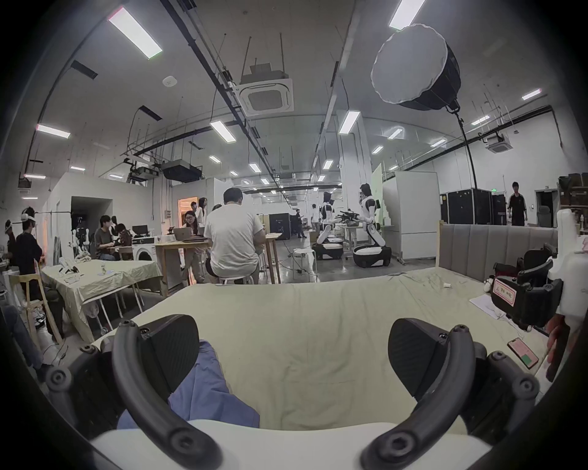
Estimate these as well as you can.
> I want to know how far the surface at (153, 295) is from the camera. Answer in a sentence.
The range from the camera to the surface at (153, 295) is 177.0 centimetres.
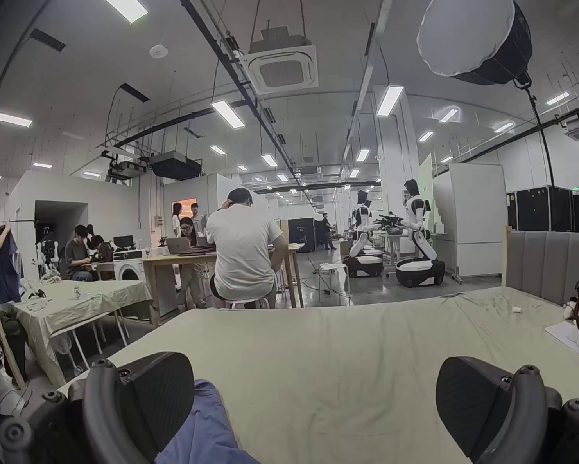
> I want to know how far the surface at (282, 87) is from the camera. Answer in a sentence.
The range from the camera to the surface at (282, 87) is 315.8 centimetres.
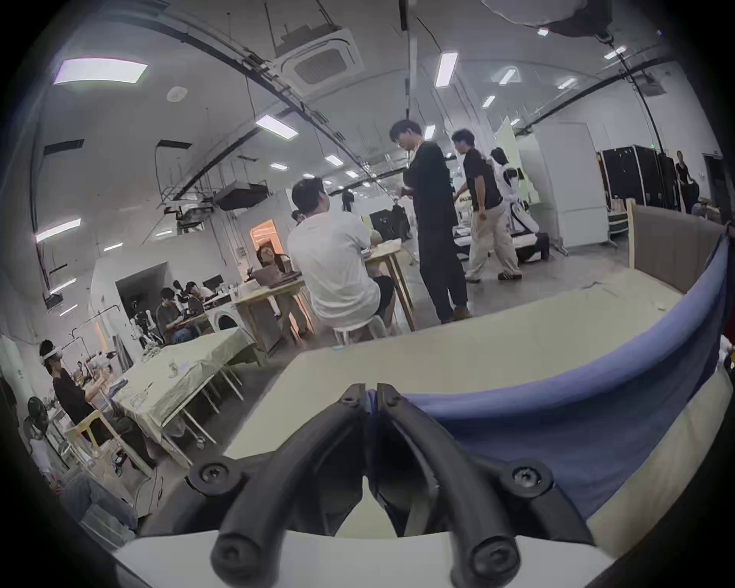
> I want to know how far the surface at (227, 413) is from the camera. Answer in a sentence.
The range from the camera to the surface at (227, 413) is 141.9 centimetres.
